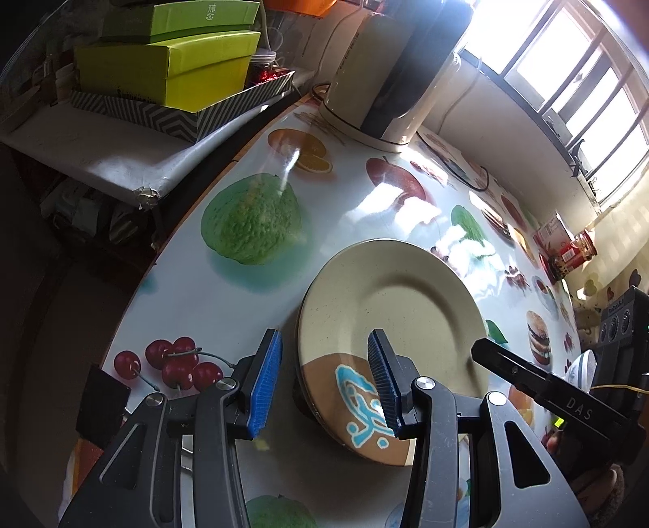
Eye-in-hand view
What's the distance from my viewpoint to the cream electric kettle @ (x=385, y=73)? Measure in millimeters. 207 mm
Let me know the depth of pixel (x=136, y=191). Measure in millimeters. 156 mm
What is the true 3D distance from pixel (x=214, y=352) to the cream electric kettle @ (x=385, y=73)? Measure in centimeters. 31.0 cm
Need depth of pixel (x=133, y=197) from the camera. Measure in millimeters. 157 mm
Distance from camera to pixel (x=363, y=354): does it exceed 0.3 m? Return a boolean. false
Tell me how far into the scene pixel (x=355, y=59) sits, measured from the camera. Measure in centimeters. 21.9 cm
